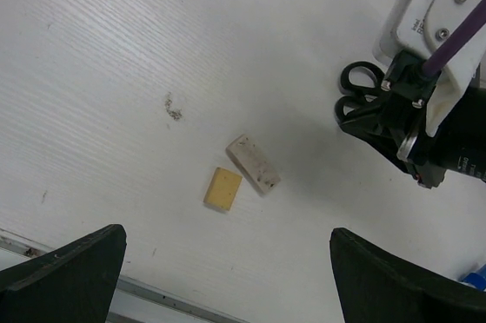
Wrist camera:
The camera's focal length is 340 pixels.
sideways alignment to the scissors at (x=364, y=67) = right by 13 centimeters
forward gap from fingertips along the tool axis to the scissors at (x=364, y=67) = 22 centimeters
